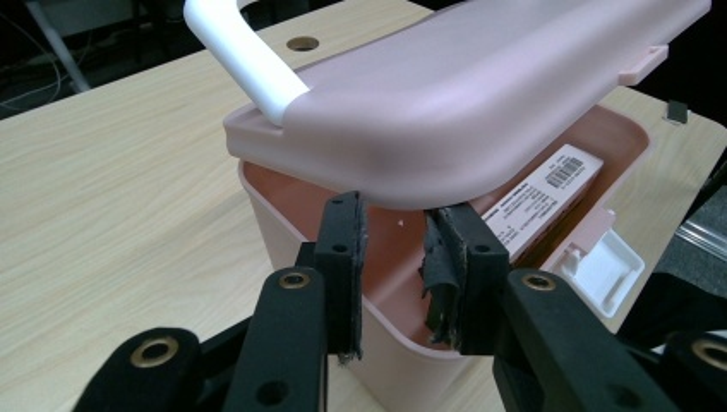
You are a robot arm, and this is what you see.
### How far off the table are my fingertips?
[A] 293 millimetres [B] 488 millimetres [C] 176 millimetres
C

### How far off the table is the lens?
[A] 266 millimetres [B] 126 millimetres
A

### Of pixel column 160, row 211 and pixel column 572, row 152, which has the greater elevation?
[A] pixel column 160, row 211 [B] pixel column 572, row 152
B

